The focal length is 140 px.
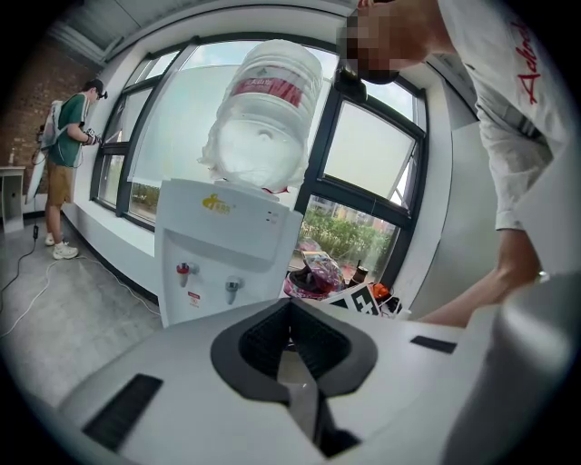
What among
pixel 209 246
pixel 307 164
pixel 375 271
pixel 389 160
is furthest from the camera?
pixel 375 271

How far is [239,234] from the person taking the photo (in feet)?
0.743

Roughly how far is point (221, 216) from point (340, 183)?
82.5 cm

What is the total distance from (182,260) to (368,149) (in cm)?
133.8

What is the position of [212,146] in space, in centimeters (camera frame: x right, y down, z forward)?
(-17.9, -19.7, 25.8)

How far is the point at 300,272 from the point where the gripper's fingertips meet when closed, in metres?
0.777

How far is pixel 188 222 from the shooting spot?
21.6 centimetres

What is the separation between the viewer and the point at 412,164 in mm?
922

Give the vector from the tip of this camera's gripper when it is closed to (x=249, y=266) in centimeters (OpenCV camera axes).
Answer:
(-9.2, 1.5, 15.3)

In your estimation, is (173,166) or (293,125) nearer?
(293,125)

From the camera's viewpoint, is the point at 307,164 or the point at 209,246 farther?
the point at 307,164

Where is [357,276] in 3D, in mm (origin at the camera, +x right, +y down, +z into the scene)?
(431, 288, 824)

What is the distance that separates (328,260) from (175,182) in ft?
2.406

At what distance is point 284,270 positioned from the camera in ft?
0.826

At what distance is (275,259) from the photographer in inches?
9.56

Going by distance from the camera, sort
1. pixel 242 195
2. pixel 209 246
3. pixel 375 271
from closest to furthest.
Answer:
pixel 242 195 < pixel 209 246 < pixel 375 271

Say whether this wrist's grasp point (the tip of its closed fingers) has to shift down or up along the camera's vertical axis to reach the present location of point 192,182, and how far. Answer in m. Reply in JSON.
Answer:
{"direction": "up", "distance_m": 0.144}

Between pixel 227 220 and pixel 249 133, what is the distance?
7.46 inches

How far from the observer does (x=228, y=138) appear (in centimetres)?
24.4

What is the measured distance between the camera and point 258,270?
261 millimetres

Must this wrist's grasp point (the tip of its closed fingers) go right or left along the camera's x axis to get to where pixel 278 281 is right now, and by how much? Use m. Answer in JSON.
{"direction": "left", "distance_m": 0.034}

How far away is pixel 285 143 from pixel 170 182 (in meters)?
0.253

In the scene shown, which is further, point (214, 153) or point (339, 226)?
point (339, 226)

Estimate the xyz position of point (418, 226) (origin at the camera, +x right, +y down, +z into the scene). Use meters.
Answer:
(1.012, -0.048, 0.855)

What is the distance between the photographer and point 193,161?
865 mm

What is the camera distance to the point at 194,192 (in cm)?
20.9

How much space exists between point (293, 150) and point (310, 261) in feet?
1.916
